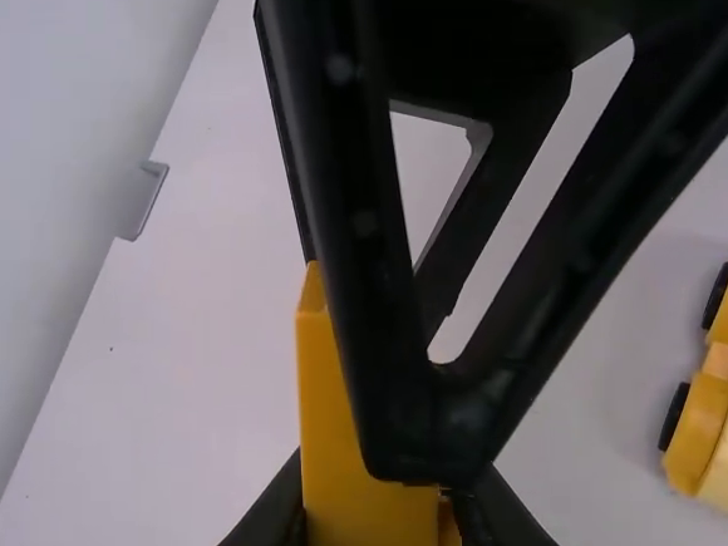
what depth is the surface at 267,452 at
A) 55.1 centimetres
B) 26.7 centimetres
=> B
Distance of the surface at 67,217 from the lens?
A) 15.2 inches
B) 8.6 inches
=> A
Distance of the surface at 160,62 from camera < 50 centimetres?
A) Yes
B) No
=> A
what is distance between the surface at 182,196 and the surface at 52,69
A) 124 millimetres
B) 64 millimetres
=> A
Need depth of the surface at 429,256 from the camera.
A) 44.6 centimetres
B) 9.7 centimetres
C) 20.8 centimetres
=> B
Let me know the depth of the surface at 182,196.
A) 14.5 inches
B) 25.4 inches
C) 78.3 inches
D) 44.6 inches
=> A
